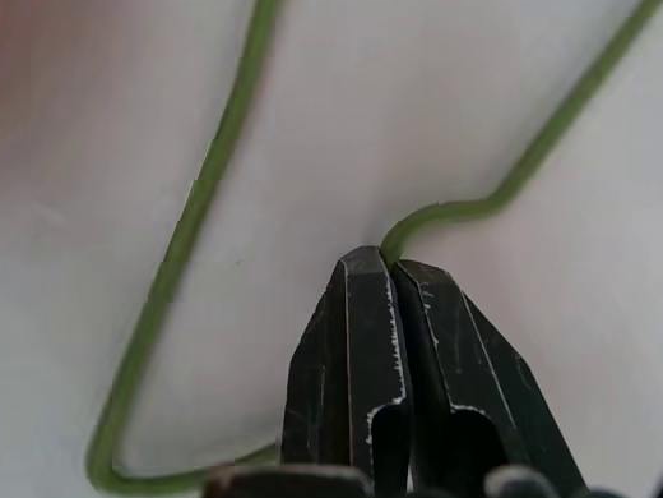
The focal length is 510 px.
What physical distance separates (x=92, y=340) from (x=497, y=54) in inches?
3.98

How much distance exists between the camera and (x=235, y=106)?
0.324 feet

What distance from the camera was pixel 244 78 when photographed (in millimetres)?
99

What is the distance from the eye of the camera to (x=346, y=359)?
6.4 centimetres

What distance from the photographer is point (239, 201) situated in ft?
0.33

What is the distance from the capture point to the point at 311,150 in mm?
101

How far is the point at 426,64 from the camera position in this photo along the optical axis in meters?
0.10

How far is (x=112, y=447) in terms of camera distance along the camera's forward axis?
0.10 m

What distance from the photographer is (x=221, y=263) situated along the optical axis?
3.98 inches

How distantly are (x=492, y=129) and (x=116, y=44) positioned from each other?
0.08 m

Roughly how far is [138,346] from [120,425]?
1.6 centimetres

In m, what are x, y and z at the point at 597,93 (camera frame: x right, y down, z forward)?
(0.060, -0.035, 0.110)

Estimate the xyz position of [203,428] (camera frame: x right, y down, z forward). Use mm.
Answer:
(-26, 36, 103)

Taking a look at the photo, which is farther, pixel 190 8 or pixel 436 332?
pixel 190 8

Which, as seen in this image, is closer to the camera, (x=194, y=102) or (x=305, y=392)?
(x=305, y=392)

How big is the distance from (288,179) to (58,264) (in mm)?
47
